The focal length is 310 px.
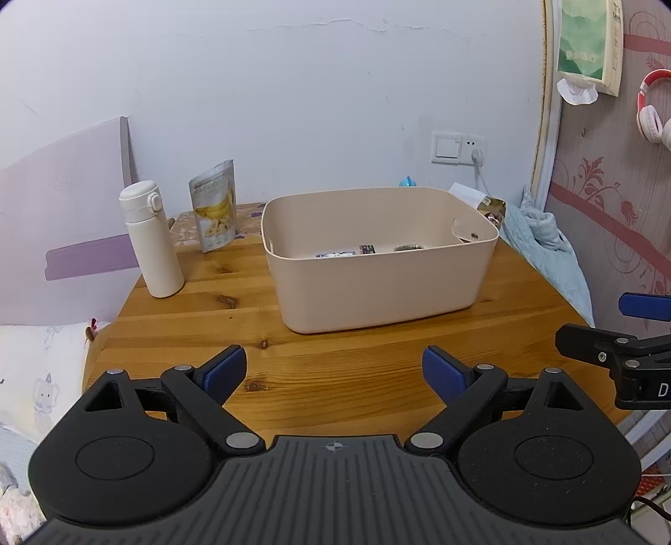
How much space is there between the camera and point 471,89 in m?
0.691

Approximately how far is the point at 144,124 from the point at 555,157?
3.904ft

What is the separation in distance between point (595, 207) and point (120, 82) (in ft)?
4.293

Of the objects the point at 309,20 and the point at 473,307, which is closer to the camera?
the point at 473,307

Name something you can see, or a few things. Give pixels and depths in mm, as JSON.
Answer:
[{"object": "bottle", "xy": [151, 243], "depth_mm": 402}, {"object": "bin", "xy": [377, 285], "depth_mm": 340}]

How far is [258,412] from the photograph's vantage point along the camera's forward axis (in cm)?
29.4

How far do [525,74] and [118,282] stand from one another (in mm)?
1310

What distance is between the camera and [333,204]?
49.3cm

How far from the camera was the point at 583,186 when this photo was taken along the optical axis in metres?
0.672

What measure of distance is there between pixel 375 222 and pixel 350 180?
1.048 feet

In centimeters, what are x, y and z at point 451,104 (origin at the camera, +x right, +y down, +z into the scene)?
(31.1, -45.2, 71.1)

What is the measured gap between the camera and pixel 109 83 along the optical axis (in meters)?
0.523

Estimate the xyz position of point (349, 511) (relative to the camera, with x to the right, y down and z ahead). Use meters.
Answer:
(0.002, 0.040, 0.042)

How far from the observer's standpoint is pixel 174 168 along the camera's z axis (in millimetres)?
694

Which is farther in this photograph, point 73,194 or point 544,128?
point 544,128

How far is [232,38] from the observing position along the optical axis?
54.6 cm

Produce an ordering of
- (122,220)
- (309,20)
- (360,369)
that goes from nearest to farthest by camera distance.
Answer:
(360,369) → (309,20) → (122,220)

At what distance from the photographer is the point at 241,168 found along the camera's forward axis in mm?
731
